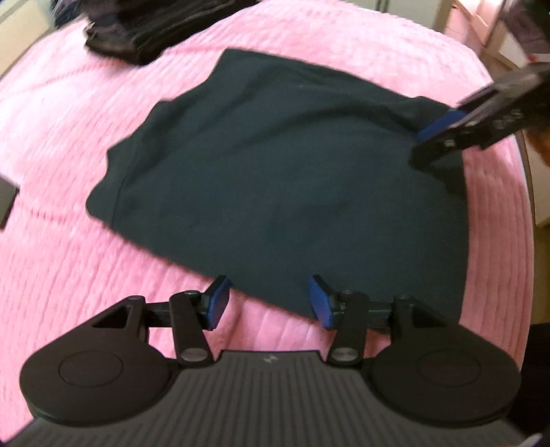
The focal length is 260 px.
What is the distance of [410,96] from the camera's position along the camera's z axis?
265mm

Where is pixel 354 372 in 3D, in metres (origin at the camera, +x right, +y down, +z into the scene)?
(0.020, 0.037, 0.054)

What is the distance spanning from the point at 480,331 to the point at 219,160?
28.4 centimetres

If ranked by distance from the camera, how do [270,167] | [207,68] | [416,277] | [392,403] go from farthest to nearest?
[207,68] → [270,167] → [416,277] → [392,403]

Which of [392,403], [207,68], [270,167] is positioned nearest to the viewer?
[392,403]

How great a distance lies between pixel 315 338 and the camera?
6.68 inches

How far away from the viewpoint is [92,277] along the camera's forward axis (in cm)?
20.0

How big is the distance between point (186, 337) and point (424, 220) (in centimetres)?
19.5

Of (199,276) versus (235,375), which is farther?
(199,276)

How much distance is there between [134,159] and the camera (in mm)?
212

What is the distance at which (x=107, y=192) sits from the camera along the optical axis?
0.207m

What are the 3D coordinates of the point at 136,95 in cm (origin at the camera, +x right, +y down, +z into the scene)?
(-19.2, -17.9, 28.7)

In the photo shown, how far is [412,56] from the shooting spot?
0.303m

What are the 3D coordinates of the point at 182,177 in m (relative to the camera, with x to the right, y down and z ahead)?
(-0.079, -0.039, 0.207)

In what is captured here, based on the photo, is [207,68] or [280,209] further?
[207,68]

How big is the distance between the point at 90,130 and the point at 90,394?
0.361 m

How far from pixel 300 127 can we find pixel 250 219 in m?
0.100

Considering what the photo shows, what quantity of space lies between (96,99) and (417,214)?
0.457 m

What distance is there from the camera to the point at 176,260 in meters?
0.188

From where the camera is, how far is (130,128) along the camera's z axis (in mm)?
264

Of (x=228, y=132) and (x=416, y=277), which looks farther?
(x=228, y=132)

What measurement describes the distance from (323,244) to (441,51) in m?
0.465

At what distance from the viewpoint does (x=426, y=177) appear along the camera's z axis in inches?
7.92
